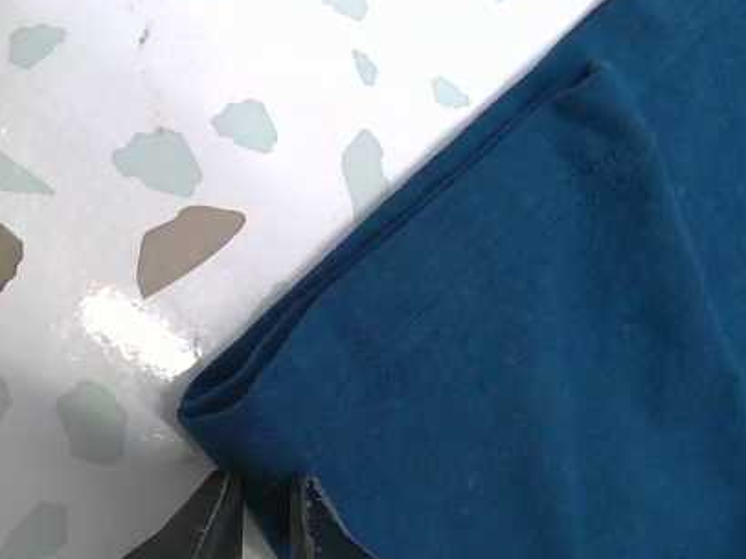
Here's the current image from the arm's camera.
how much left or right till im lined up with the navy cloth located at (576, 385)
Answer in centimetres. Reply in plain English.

For the navy cloth: 8.1 cm to the right.

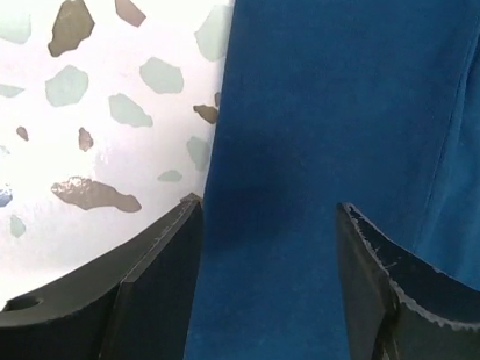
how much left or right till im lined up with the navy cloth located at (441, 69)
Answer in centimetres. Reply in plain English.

For the navy cloth located at (441, 69): 6.8 cm to the right.

